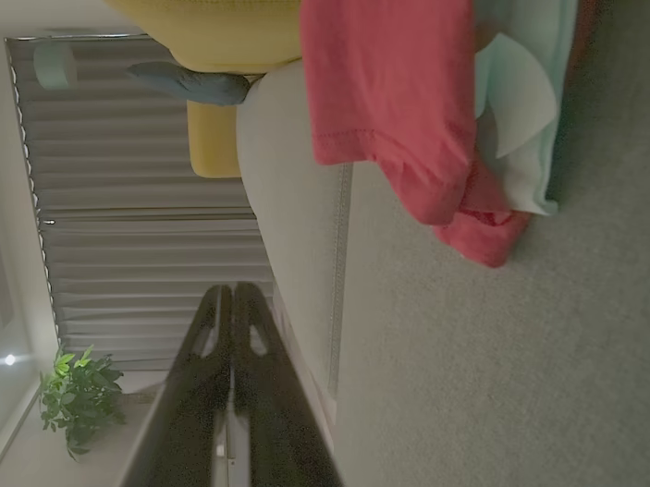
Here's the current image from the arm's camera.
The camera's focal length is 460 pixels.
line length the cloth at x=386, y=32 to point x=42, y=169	410.1cm.
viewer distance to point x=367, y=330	37.1cm.
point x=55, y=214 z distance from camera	360.1cm.
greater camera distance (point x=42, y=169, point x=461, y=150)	Point x=42, y=169.
